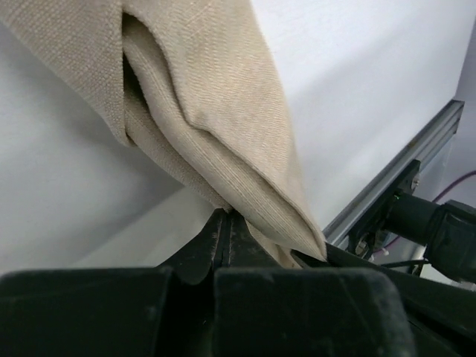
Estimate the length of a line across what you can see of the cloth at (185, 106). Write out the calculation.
Real size ≈ 7.5 cm
Edge pixels: (141, 150), (260, 33)
Size in the image = √((260 − 141)² + (150 − 33)²) = 167 px
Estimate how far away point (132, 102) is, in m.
0.107
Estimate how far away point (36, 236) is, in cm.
12.2
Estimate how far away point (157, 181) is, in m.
0.154
